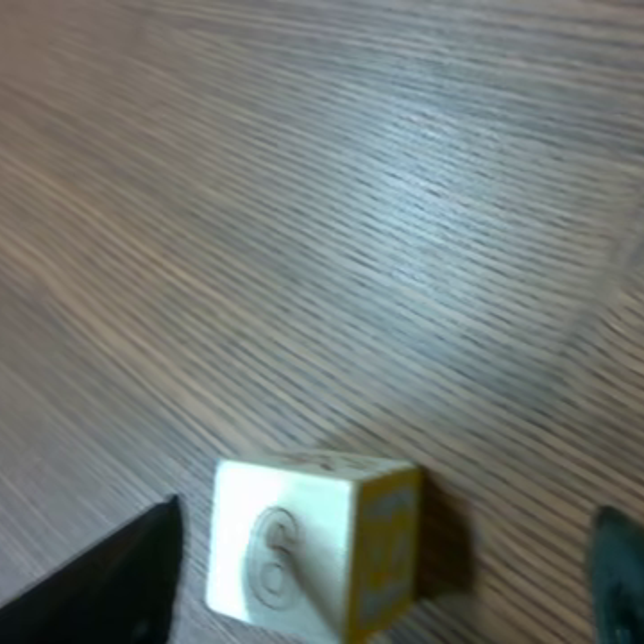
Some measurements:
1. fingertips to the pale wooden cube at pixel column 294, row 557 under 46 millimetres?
Yep
